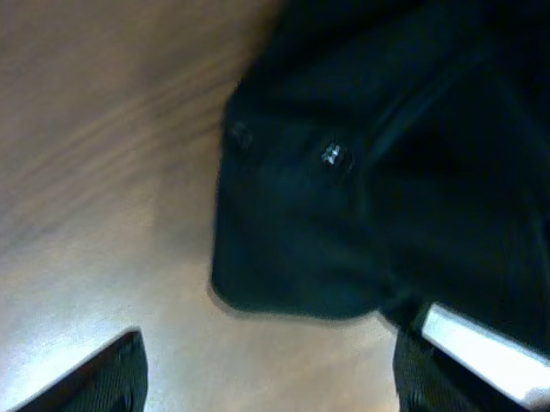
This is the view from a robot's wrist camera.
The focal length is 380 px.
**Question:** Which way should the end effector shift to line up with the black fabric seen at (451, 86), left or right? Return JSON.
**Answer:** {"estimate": "right"}

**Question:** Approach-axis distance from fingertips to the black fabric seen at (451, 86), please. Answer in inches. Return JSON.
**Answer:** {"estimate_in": 4.9}

